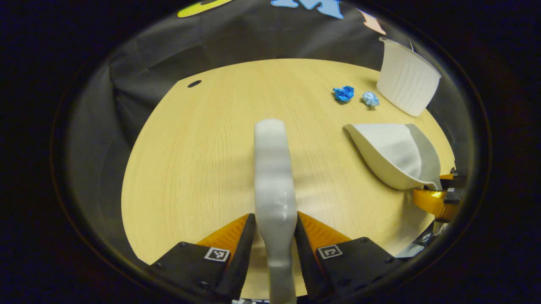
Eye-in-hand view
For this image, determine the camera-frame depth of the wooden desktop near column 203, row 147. 21.1 cm
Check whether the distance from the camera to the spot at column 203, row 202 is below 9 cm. No
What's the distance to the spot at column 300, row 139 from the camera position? 21.2 cm
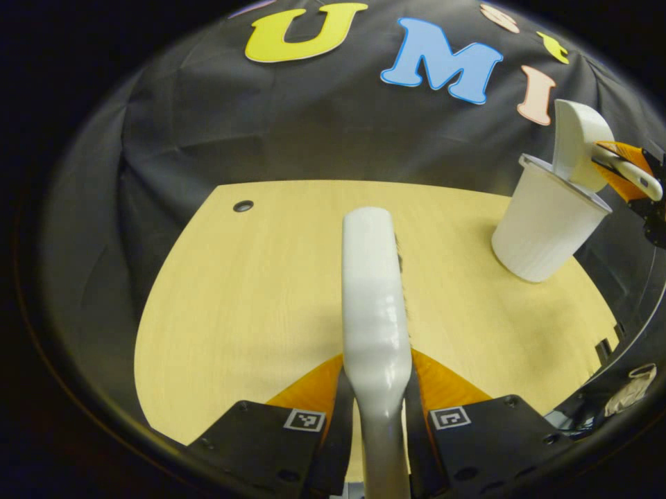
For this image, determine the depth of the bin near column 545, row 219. 24.1 cm
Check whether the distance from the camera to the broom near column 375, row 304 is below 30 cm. Yes
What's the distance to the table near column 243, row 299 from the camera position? 32.8 cm
